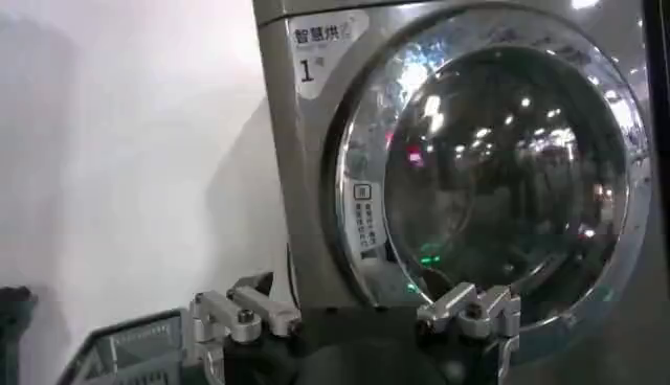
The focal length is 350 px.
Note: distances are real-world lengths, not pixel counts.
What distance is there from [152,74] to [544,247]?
1.340m

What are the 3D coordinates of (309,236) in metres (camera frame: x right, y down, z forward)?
(-0.042, 0.063, 0.549)

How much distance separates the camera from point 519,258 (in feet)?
2.014

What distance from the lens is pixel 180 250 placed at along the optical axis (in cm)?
124.7

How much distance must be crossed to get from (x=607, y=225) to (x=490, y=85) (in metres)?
0.311

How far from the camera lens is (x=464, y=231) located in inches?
23.81

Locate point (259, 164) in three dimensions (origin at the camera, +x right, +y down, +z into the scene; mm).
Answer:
(-294, -123, 1324)

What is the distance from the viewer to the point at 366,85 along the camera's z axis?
1.672ft

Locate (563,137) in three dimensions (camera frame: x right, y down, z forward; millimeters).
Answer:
(391, -102, 588)

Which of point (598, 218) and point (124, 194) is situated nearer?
point (598, 218)

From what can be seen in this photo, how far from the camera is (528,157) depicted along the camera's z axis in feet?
1.945

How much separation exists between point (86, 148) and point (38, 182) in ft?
0.610

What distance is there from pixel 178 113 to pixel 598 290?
131.9 centimetres

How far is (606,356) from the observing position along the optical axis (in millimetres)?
640

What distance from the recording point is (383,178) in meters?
0.508

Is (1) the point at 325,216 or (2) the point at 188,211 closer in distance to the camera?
(1) the point at 325,216

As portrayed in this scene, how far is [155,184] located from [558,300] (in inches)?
48.86

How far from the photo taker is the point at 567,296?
0.577 metres

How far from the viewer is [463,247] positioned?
1.985ft

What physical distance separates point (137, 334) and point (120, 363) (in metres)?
0.097
